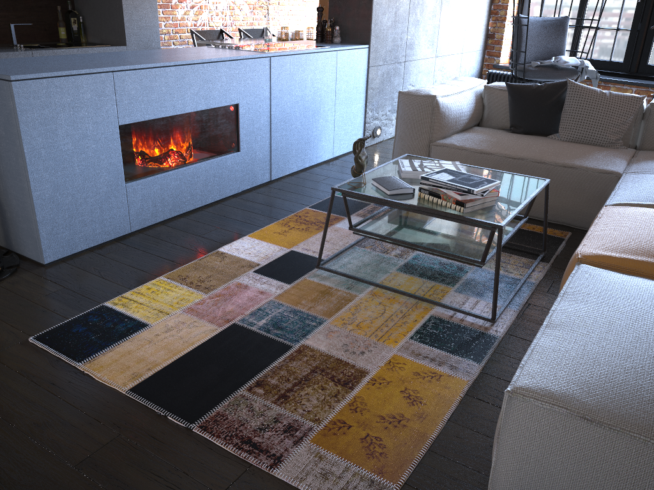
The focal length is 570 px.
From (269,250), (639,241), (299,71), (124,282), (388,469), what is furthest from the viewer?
(299,71)

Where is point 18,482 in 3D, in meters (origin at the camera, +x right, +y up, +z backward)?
(-0.79, -0.60, -1.45)

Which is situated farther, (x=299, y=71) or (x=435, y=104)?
(x=299, y=71)

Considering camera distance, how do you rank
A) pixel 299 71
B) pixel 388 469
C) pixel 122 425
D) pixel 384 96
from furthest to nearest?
pixel 384 96 > pixel 299 71 > pixel 122 425 > pixel 388 469

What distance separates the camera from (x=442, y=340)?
211 cm

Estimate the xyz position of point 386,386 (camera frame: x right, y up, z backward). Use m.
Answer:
(0.19, -0.45, -1.85)

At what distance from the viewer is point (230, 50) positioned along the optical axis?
3.67m

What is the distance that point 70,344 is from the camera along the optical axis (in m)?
2.00

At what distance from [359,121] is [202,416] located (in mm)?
3472

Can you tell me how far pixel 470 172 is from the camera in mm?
2777

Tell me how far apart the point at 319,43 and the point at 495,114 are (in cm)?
154

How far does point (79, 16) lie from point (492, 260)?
4837 millimetres

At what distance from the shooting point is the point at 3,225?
2659 mm

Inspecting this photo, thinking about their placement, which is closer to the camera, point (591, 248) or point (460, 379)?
point (460, 379)

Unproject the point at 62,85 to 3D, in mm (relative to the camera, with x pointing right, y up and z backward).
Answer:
(-1135, 704, -2435)

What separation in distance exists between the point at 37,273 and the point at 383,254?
5.24ft

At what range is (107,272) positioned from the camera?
255 cm

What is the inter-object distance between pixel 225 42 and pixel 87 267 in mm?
3746

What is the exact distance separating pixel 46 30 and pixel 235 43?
177 centimetres

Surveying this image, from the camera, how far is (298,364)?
6.37 ft

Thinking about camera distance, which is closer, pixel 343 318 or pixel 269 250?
pixel 343 318

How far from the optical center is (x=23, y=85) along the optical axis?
2.30 m

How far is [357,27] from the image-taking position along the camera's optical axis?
4543 millimetres
